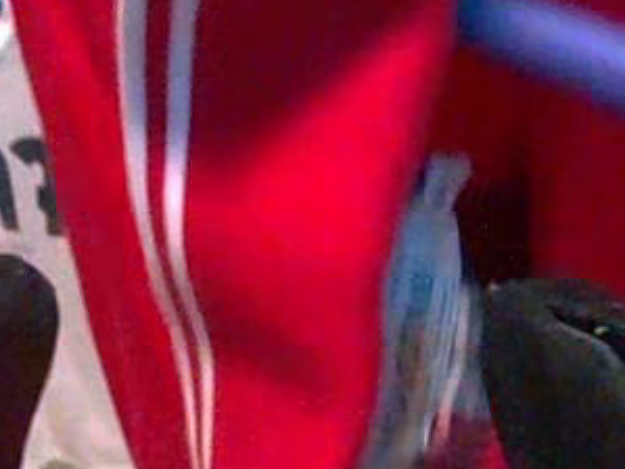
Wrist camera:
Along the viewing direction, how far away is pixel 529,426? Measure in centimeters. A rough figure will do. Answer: around 9 centimeters
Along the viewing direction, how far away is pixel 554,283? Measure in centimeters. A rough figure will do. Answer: around 10 centimeters
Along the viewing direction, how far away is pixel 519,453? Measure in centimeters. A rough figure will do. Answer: around 10 centimeters
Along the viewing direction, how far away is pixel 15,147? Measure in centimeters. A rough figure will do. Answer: around 69 centimeters
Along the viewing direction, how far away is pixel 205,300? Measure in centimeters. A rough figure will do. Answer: around 13 centimeters
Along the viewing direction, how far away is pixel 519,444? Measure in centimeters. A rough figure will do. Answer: around 10 centimeters
